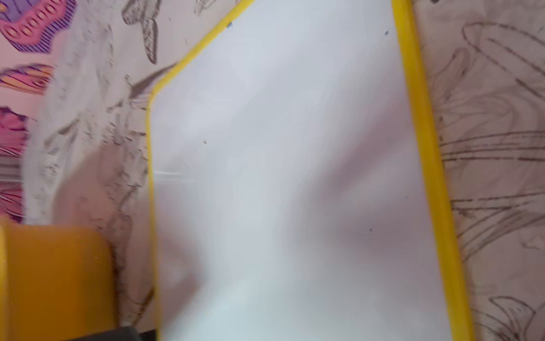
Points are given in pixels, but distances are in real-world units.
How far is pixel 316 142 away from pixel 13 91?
61.8cm

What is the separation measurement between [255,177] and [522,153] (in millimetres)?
117

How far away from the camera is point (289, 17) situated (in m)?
0.162

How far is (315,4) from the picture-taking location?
14.9 centimetres

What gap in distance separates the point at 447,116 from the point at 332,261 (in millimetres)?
67

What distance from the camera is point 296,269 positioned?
0.145m

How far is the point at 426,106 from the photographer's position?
106 mm

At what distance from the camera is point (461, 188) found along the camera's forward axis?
0.096 metres

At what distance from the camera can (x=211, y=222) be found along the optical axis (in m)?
0.201

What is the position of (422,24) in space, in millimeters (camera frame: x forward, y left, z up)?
(110, -52, 47)

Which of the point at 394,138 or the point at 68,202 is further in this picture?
the point at 68,202

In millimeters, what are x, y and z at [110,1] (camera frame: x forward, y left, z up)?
(370, 152, 153)

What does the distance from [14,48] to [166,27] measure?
1.247ft

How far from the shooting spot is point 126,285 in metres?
0.303

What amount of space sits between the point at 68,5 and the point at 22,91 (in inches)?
7.38

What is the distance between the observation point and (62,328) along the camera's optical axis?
0.275 meters

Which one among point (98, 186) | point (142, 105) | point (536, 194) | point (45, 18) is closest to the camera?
point (536, 194)

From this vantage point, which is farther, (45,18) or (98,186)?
(45,18)

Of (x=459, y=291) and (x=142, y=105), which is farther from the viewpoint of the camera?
(x=142, y=105)

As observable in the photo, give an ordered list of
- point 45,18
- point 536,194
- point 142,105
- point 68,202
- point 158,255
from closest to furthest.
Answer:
point 536,194
point 158,255
point 142,105
point 68,202
point 45,18

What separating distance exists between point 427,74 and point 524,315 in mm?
75

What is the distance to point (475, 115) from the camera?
0.310 ft

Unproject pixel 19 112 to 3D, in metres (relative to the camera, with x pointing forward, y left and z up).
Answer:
(0.639, 0.406, 0.086)
